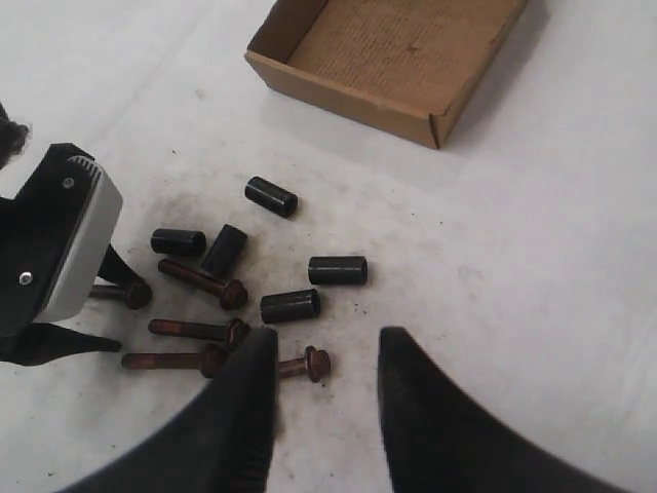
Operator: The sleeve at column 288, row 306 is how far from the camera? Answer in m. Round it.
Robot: I'd say 0.30 m.
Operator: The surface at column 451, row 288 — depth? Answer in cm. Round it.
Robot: Depth: 29 cm.
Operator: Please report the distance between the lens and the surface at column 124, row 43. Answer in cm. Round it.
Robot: 47 cm or so.
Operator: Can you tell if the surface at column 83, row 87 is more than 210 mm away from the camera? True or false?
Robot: True
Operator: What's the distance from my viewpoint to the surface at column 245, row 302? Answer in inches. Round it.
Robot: Roughly 13 in from the viewpoint.
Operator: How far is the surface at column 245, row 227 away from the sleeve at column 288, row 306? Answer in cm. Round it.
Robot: It comes to 8 cm.
